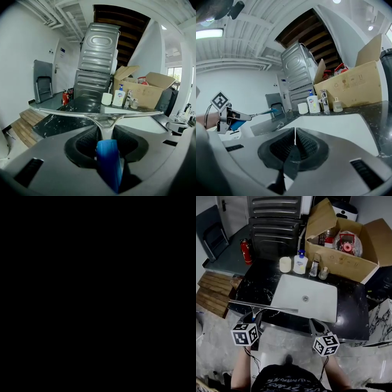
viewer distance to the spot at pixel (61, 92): 2594mm
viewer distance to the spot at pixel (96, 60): 722mm
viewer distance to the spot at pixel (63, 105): 378mm
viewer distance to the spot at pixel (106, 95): 495mm
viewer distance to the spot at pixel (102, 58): 708mm
